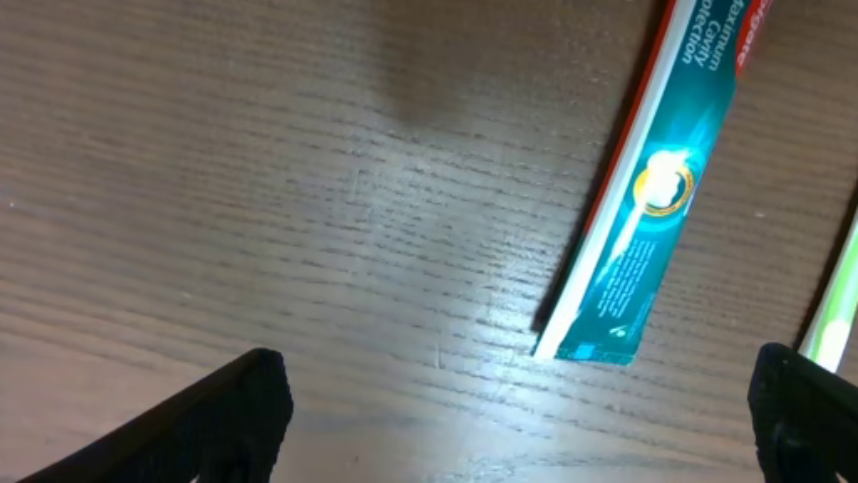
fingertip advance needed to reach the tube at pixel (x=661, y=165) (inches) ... 2.0
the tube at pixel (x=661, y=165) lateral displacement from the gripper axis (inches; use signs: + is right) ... +1.5
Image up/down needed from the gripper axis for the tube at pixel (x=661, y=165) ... up
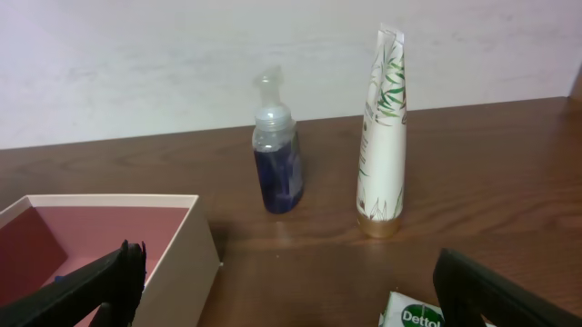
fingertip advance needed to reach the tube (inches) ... 6.9
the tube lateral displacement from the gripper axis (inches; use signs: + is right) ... +3.2
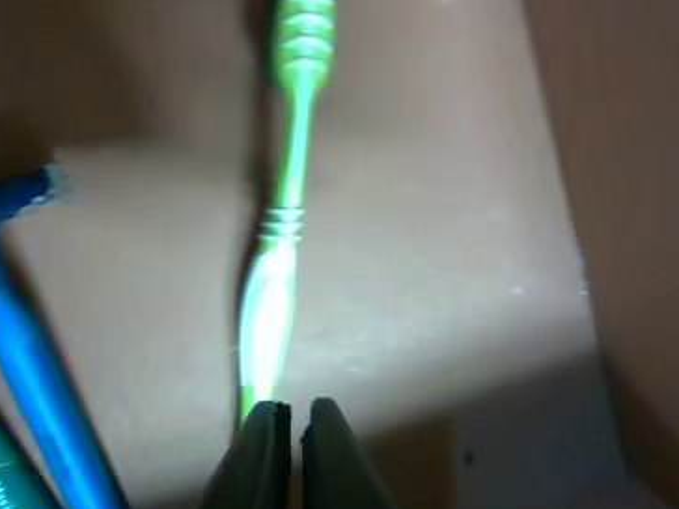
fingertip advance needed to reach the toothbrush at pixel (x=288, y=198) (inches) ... 2.3
